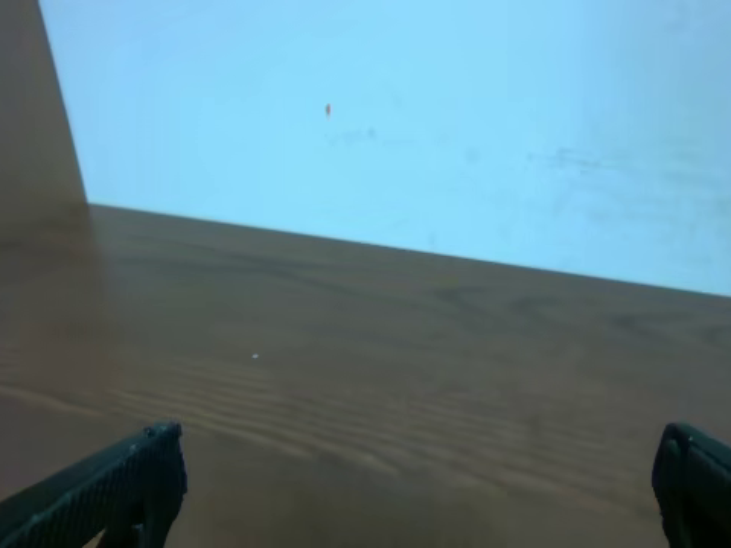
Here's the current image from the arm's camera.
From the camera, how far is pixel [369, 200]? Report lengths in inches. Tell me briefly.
Maybe 24.5 inches.
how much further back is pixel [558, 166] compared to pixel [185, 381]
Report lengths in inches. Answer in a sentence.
It's 5.1 inches deeper.
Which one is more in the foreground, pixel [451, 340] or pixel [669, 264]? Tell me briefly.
Should be pixel [451, 340].
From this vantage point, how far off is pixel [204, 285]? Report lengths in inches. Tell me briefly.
Roughly 21.7 inches.
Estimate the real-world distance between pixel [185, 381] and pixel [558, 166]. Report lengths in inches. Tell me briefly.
Around 17.4 inches.
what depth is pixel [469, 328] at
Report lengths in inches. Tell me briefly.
Somewhere near 19.5 inches.
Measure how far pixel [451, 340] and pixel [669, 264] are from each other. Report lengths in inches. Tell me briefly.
Best guess: 12.1 inches.
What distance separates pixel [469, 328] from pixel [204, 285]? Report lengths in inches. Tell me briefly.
Estimated: 11.3 inches.
